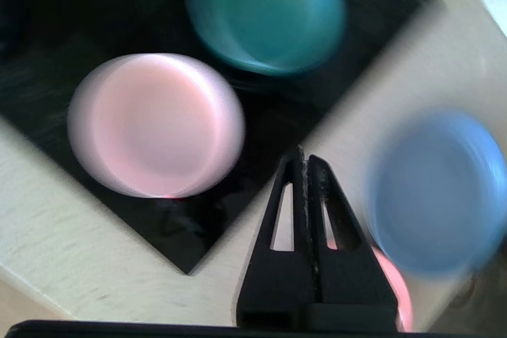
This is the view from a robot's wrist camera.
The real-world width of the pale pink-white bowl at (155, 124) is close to 17.2 centimetres.
